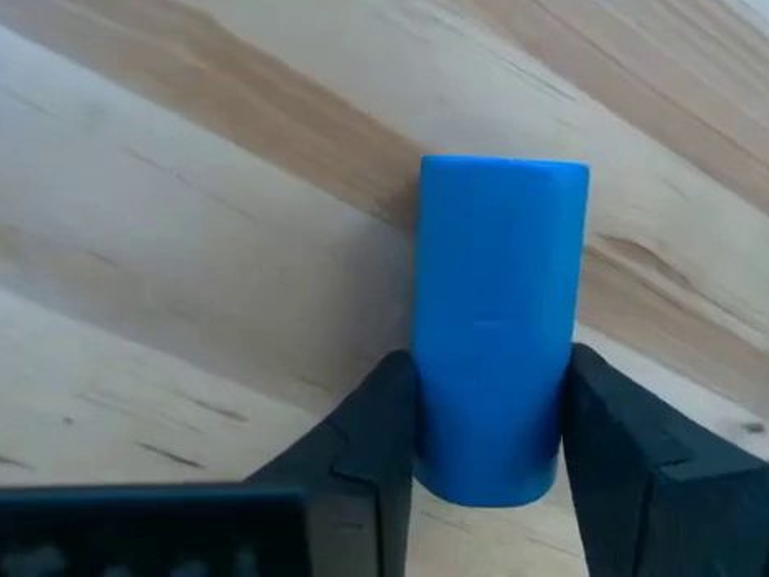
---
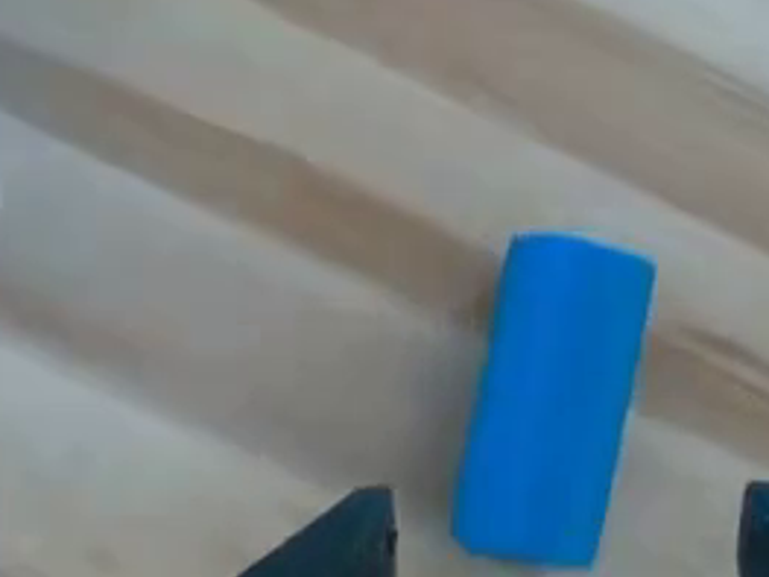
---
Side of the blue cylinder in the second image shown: right.
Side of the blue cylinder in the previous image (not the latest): right.
